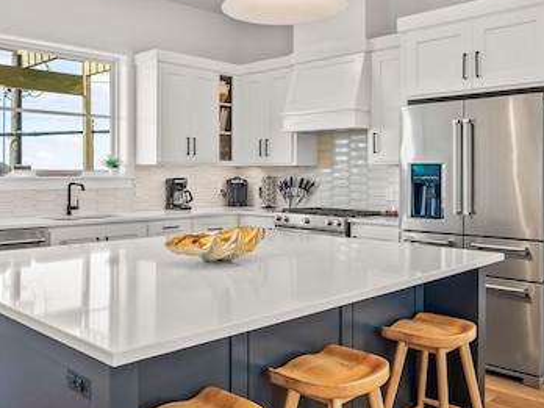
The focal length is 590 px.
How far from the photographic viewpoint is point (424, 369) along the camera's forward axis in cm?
283

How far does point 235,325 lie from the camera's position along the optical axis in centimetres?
153

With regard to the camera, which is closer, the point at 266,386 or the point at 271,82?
the point at 266,386

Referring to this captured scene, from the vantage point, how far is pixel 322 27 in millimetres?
5300

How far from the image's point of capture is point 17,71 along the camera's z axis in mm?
4547

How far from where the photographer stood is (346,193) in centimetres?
557

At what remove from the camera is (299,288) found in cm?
197

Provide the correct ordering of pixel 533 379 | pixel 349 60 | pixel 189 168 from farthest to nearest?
pixel 189 168
pixel 349 60
pixel 533 379

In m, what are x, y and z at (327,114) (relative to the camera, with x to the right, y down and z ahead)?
(0.46, -0.77, 5.08)

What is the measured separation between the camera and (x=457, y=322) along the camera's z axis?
2.68 m

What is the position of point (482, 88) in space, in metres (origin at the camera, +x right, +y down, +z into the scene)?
(1.35, -0.76, 3.98)

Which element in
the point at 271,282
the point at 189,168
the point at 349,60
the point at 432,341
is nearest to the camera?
the point at 271,282

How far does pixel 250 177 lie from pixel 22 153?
98.3 inches

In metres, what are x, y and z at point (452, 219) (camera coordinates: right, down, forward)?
(1.18, 0.09, 4.09)

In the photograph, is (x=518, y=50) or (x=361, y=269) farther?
(x=518, y=50)

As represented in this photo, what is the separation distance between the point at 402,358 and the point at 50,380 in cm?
154

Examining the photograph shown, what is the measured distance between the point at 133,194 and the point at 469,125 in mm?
2936

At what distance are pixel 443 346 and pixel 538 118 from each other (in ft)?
6.25

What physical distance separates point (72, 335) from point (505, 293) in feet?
10.5

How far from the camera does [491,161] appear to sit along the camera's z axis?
153 inches

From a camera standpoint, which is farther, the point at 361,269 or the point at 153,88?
the point at 153,88

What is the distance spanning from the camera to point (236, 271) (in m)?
2.26

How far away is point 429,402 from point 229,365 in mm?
1236
